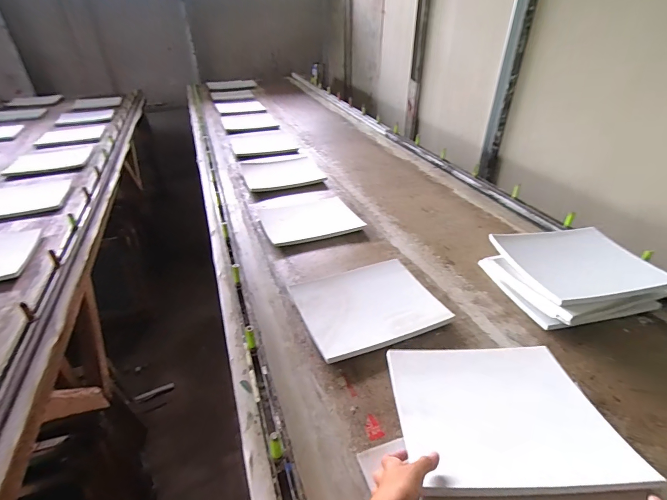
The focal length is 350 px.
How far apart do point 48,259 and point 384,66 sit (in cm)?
229.6

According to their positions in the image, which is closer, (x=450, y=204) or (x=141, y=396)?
(x=450, y=204)

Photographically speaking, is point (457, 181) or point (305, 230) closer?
point (305, 230)

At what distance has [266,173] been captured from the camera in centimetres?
134.1

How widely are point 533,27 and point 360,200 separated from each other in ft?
3.15

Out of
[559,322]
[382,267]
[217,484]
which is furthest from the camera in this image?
[217,484]

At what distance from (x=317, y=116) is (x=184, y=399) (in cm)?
162.8

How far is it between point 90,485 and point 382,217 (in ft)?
3.19

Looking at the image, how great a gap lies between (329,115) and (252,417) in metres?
1.84

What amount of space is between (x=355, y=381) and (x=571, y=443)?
304mm

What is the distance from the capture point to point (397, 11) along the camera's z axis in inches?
86.32

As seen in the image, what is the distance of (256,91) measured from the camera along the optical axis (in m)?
2.60

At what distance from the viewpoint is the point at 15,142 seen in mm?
1834

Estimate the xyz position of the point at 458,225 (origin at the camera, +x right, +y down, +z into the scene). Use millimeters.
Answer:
(359, -71, 1008)

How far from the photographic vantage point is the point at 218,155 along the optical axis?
4.942ft

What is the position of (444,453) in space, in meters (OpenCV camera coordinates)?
(0.139, 0.254, 0.437)

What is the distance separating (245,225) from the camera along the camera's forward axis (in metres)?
1.03

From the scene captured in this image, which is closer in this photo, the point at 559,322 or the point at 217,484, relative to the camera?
the point at 559,322

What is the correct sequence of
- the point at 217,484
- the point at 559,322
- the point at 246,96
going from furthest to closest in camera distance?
the point at 246,96 → the point at 217,484 → the point at 559,322

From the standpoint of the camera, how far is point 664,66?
1.04 metres

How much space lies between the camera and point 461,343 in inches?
25.74

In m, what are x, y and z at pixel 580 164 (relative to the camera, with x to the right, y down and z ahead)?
(0.913, -0.315, 1.292)

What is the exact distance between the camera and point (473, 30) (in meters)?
1.63
